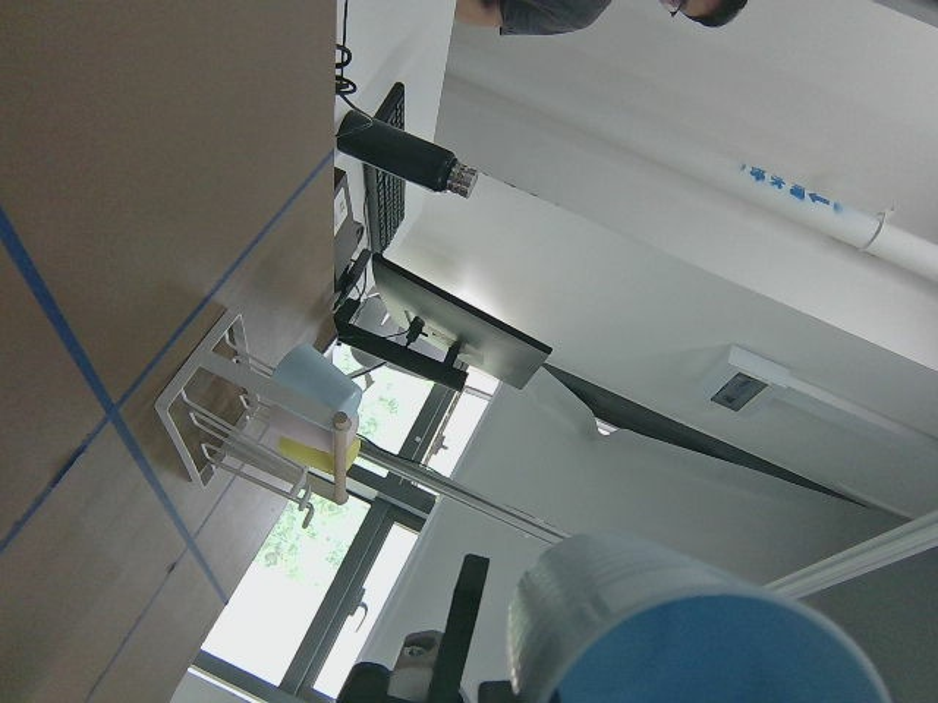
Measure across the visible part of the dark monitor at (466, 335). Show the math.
Real size ≈ 31.7 cm
Edges: (375, 286), (533, 372)
Apparent size = √((533 - 375)² + (372 - 286)²) = 180 px
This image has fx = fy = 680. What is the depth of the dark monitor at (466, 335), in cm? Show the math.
Depth = focal length · real size / apparent size = 680 · 31.7 / 180 = 119.8 cm
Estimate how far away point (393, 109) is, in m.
1.228
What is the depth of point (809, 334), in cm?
240.3
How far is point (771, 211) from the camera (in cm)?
247.5
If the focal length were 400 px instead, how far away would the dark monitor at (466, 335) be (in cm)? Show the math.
Depth = focal length · real size / apparent size = 400 · 31.7 / 180 = 70.4 cm
